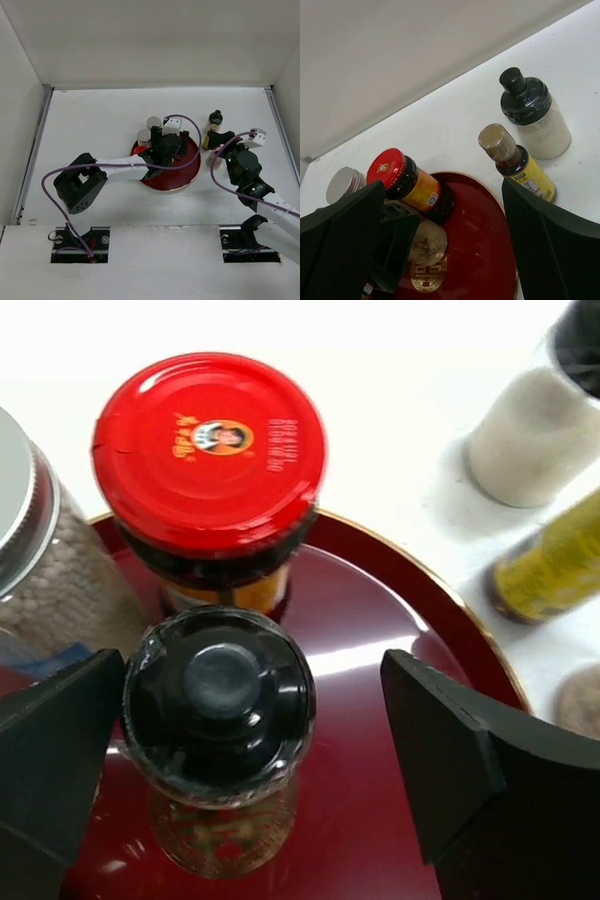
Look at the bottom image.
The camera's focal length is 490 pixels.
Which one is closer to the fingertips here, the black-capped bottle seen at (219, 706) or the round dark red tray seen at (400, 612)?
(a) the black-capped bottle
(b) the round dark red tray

a

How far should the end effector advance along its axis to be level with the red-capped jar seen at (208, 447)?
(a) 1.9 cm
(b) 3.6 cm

b

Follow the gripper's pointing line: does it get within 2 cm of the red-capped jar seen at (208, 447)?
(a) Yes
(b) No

b

